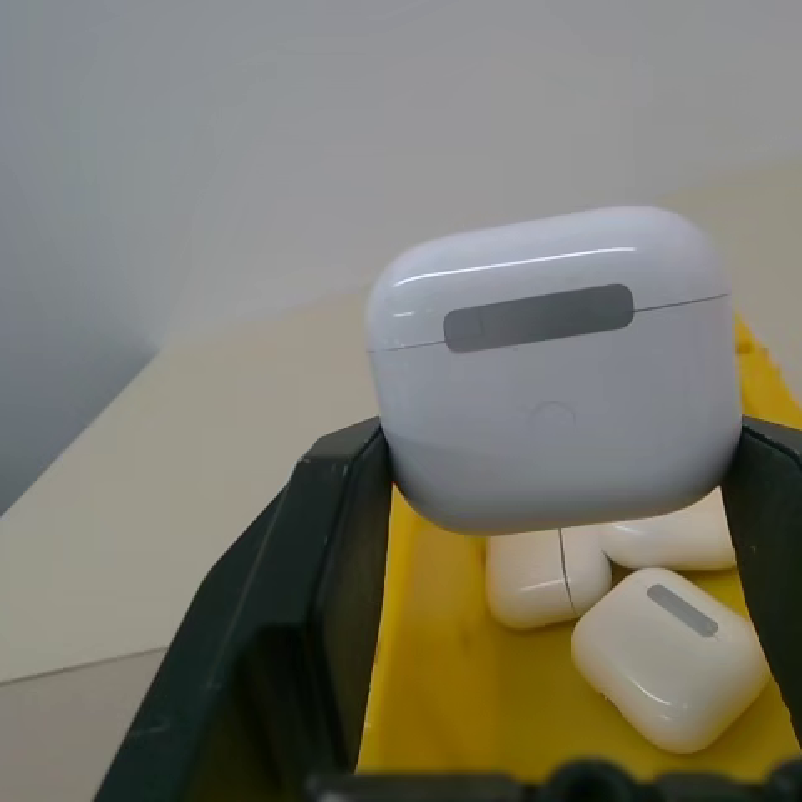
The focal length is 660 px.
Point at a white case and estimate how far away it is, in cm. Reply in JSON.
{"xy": [552, 355], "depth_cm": 8.4}
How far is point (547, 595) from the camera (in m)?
0.207
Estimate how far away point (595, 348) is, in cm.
8.4
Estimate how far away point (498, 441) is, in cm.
8.7
